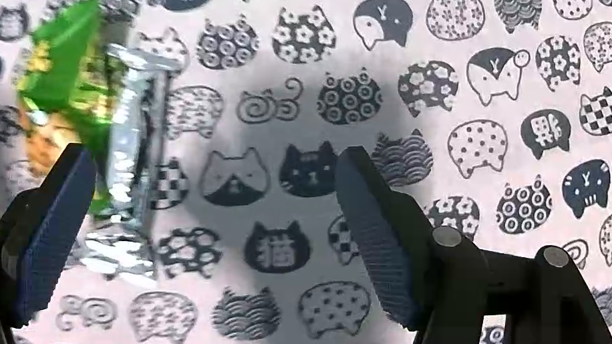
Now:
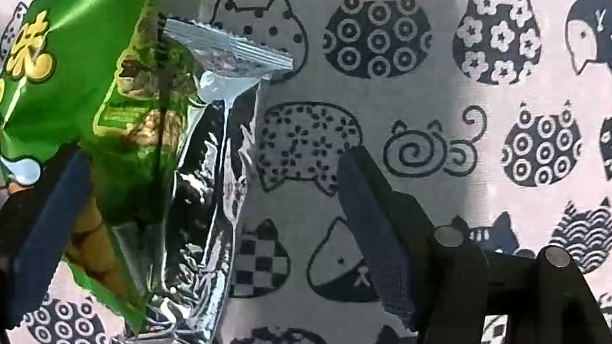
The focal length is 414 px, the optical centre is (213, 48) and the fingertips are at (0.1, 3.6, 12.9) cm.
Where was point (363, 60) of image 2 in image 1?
[219, 59]
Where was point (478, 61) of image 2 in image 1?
[289, 51]
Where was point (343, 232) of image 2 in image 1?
[217, 159]
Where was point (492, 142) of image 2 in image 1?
[308, 98]
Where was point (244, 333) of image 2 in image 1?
[166, 233]
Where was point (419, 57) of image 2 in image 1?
[252, 54]
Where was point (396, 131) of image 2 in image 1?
[243, 97]
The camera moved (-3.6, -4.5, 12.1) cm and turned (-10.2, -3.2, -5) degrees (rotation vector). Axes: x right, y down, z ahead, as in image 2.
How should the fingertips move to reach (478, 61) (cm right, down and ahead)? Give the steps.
In image 1: (289, 51)
Lens distortion: too large to triangulate
Depth by eye ≈ 13.5 cm
Right of the camera ≈ 10.1 cm
Down from the camera ≈ 0.5 cm
Offset = (right, down, depth) - fingertips = (10.1, 0.5, 13.5) - (0.1, 3.6, 12.9) = (10.0, -3.1, 0.6) cm
If I closed now, would that point be between the fingertips? no
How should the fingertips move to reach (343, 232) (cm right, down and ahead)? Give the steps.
In image 1: (217, 159)
Lens distortion: too large to triangulate
Depth by eye ≈ 13.9 cm
Right of the camera ≈ 4.9 cm
Down from the camera ≈ 6.9 cm
Offset = (right, down, depth) - fingertips = (4.9, 6.9, 13.9) - (0.1, 3.6, 12.9) = (4.8, 3.3, 1.0) cm
If I closed now, would that point be between the fingertips? no
